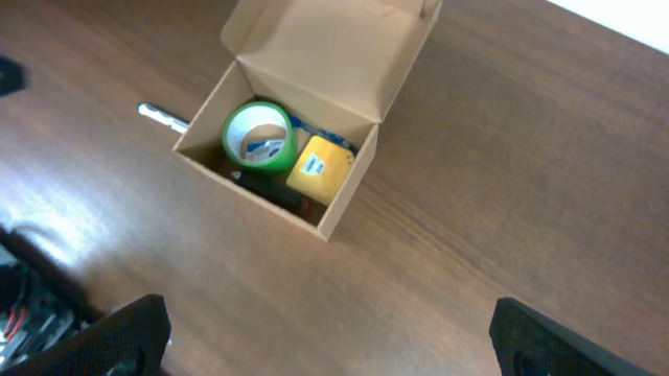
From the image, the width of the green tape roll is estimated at 9.4 centimetres.
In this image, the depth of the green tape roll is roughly 45.3 centimetres.
